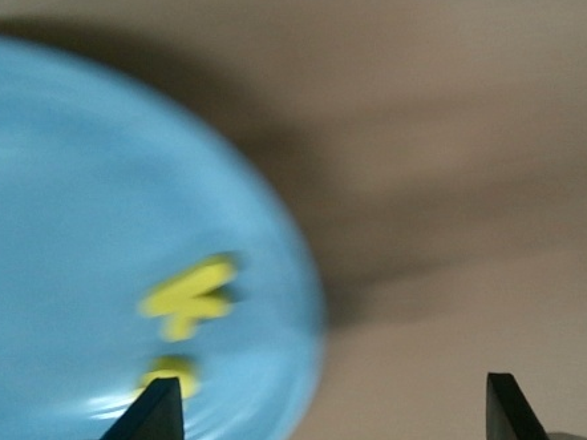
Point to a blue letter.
I can't spot any blue letter.
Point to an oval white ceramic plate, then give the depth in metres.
I can't see the oval white ceramic plate here.
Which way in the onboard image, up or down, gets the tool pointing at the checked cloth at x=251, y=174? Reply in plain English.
No checked cloth in view, so I can't say.
